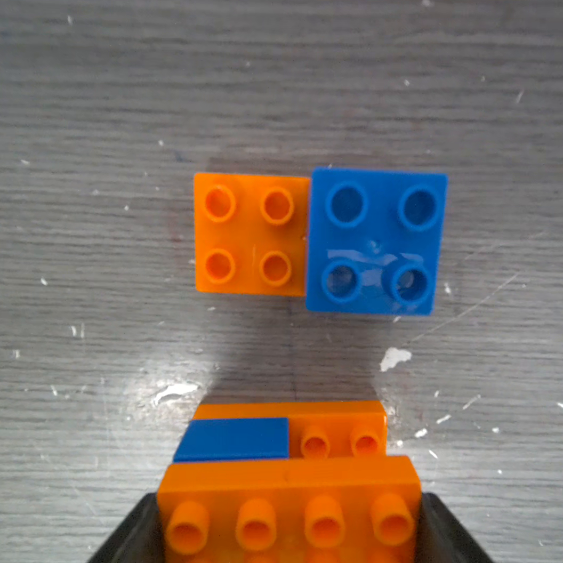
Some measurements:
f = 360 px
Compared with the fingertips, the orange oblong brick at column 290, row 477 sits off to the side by 0.003 m left.
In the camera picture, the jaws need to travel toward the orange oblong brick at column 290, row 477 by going up.
